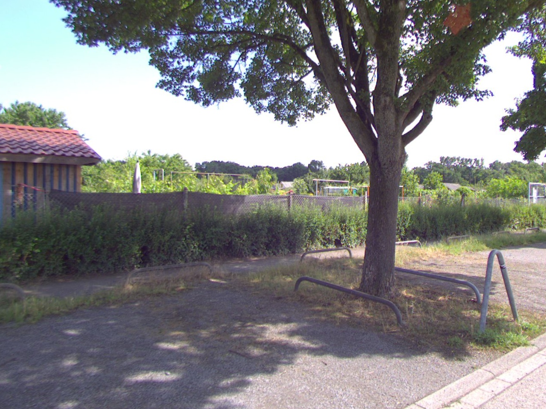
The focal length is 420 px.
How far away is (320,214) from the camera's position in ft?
39.3

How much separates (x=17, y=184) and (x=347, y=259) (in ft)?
21.2

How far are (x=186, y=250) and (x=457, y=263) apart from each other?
5.89m

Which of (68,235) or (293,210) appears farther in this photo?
(293,210)

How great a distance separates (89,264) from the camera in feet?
27.0

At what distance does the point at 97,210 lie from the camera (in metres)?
8.51

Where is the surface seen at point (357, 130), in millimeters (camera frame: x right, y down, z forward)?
(1181, -989, 5803)

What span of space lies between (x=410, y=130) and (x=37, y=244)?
6460 mm

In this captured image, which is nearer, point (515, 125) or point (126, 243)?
point (126, 243)

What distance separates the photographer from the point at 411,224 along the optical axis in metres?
14.0

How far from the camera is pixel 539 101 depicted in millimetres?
14333

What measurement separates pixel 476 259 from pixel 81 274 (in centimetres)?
843

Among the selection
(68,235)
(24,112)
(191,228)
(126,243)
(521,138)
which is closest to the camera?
(68,235)

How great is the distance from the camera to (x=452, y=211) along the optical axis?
51.1 feet

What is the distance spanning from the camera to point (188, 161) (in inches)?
1686

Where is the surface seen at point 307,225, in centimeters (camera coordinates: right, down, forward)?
(94, 54, 1142)

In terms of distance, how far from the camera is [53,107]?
41.9 m

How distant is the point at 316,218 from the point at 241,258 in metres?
2.65

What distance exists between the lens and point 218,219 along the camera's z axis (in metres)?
10.0

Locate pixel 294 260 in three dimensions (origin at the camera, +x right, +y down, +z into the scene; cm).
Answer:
(49, 117, 920)

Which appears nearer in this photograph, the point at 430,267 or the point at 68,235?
the point at 68,235

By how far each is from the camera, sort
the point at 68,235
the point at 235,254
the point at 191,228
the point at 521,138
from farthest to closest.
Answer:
1. the point at 521,138
2. the point at 235,254
3. the point at 191,228
4. the point at 68,235

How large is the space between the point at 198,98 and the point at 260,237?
3.54 meters
